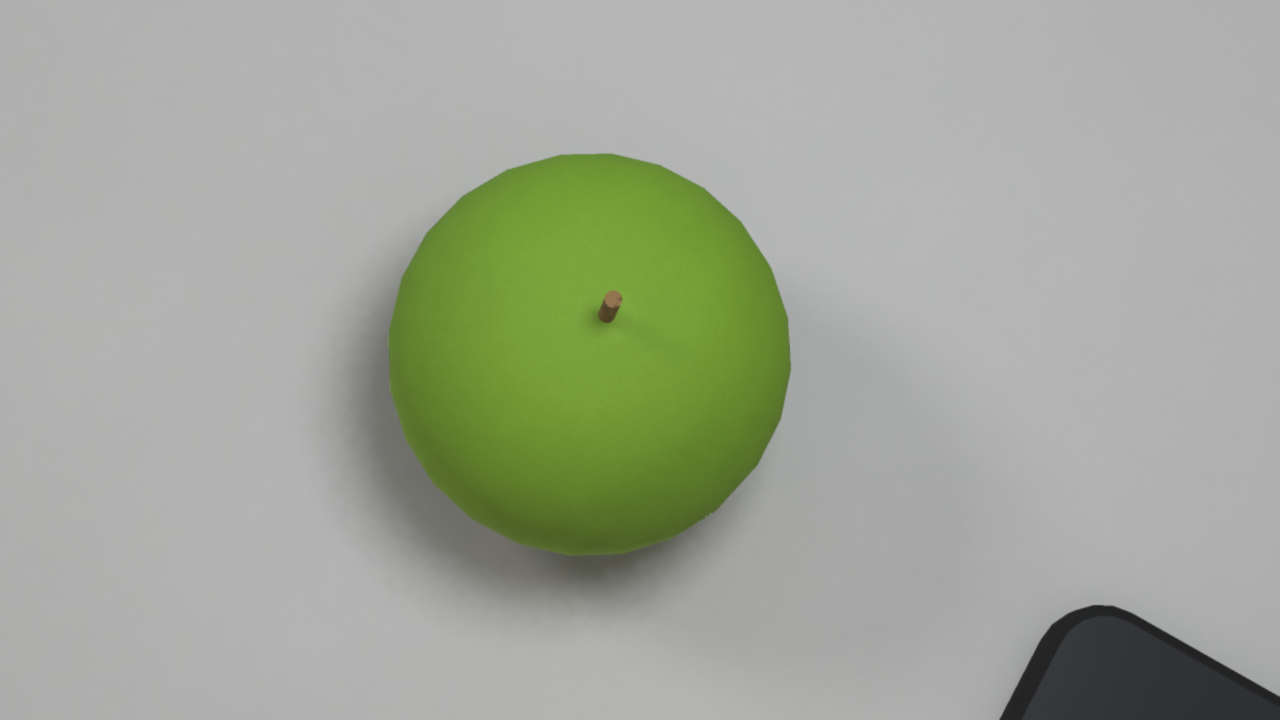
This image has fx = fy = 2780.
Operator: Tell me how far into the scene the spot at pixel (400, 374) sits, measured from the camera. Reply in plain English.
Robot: It's roughly 416 millimetres from the lens.
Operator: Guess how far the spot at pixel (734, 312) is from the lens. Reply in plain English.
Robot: 409 millimetres.
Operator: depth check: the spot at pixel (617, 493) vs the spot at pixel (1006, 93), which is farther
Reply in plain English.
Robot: The spot at pixel (1006, 93) is the more distant one.
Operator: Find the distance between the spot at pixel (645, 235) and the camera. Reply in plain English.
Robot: It's 407 millimetres away.
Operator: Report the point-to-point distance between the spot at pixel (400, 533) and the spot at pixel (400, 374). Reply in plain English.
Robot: About 42 millimetres, straight-line.
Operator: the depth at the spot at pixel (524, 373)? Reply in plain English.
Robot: About 401 millimetres.
